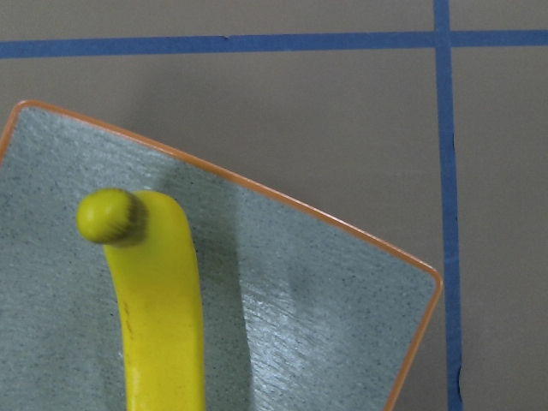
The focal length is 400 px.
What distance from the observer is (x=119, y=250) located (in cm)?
15.4

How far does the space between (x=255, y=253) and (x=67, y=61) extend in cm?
16.2

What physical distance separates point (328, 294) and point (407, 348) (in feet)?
0.147

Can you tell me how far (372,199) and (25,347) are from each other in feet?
0.671

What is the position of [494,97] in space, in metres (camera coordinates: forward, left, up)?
(0.251, -0.140, 0.070)

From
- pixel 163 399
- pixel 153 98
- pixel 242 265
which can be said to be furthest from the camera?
pixel 153 98

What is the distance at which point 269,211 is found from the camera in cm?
18.8

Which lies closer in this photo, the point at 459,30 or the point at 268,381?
the point at 268,381

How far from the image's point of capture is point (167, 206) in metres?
0.157

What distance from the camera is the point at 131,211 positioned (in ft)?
0.482

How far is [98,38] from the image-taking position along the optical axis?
0.235 m

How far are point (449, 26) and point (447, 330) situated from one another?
19.2 cm

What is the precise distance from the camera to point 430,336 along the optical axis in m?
0.253

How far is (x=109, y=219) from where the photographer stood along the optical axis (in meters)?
0.143

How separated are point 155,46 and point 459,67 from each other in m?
0.188

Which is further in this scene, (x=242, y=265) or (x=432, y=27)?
(x=432, y=27)

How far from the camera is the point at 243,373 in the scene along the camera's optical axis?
0.204 meters

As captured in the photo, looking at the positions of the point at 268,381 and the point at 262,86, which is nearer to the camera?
the point at 268,381

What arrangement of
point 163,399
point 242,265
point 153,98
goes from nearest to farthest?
point 163,399 → point 242,265 → point 153,98

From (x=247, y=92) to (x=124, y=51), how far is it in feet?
0.250

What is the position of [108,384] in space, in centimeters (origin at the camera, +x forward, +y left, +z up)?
(20.0, 8.4, -9.0)

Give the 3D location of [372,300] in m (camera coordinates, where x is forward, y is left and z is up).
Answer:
(0.193, -0.048, -0.045)

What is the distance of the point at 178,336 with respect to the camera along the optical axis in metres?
0.171
